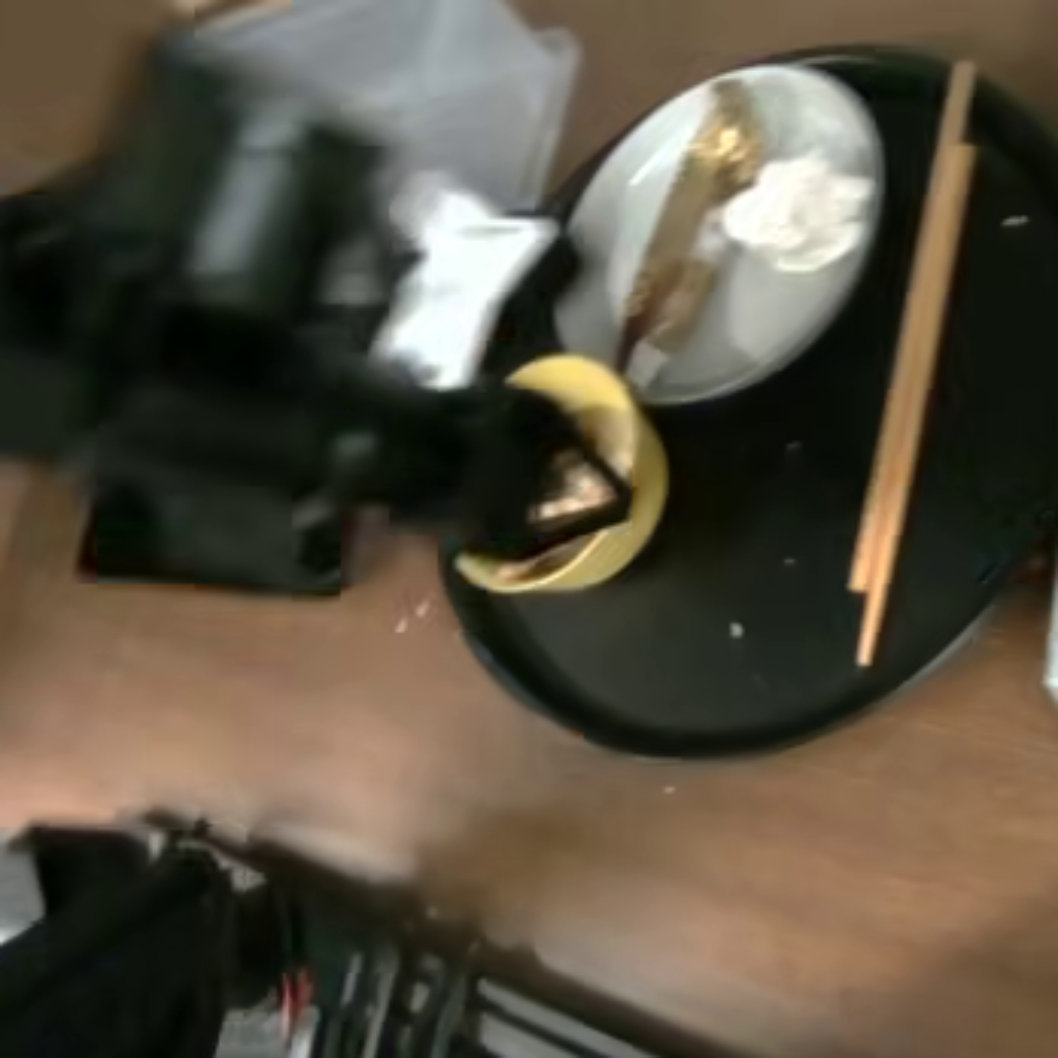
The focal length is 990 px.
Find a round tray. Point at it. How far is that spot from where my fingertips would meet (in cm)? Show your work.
Where the fingertips would meet: at (669, 906), depth ≈ 9.5 cm
Round tray: at (691, 664), depth ≈ 46.0 cm
Forward = object depth − fingertip depth = 46.0 − 9.5 = 36.5 cm
Right of the fingertips ≈ 0.9 cm
Down from the fingertips ≈ 2.1 cm
Distance = √(forward² + right² + down²) = √(36.5² + 0.9² + 2.1²) = 36.6 cm
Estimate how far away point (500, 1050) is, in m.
0.437
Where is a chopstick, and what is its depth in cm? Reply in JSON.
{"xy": [928, 299], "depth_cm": 43.2}
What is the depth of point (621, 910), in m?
0.447
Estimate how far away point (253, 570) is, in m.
0.645
